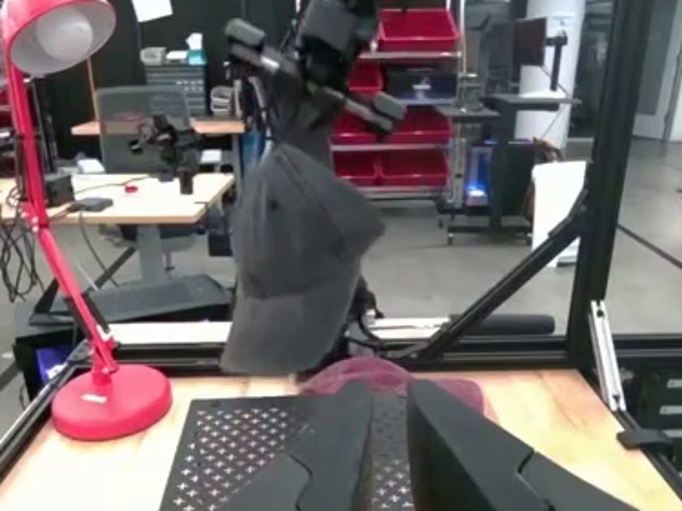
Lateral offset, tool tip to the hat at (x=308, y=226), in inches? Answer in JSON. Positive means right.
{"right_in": -1.6}
